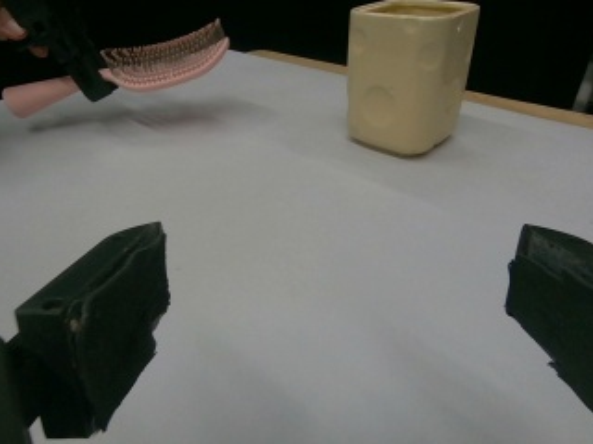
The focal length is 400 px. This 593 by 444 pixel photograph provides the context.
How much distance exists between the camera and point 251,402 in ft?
0.553

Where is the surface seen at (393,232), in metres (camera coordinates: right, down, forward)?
(0.062, 0.007, 0.259)

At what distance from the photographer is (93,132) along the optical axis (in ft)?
1.357

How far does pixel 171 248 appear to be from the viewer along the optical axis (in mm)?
254

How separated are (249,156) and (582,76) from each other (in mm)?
1653

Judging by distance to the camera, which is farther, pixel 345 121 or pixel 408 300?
pixel 345 121

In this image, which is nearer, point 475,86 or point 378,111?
point 378,111

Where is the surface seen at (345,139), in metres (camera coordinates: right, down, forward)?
(0.046, -0.077, 0.377)

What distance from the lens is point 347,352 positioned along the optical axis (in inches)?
7.33

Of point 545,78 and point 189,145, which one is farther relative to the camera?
point 545,78

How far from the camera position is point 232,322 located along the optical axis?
0.203m

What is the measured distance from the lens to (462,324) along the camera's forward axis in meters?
0.197

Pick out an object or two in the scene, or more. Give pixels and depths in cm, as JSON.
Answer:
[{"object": "cup", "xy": [408, 76], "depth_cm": 29.8}, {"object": "hairbrush", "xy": [154, 56], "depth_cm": 38.9}]

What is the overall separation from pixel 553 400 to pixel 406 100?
222 millimetres

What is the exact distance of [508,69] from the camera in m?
1.646

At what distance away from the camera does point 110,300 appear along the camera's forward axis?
6.7cm

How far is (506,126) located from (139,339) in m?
0.405

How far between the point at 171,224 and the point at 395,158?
190 millimetres
